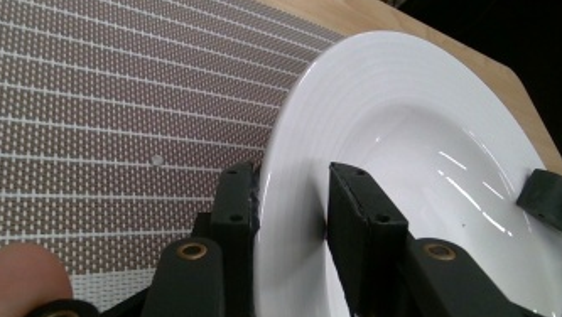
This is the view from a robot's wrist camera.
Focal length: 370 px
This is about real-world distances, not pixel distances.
straight-line distance pixel (473,177) to pixel (205,127) = 14 cm.
pixel (105,108) camera range = 13 cm.
the plate at (424,140) depth (from camera) = 18 cm.
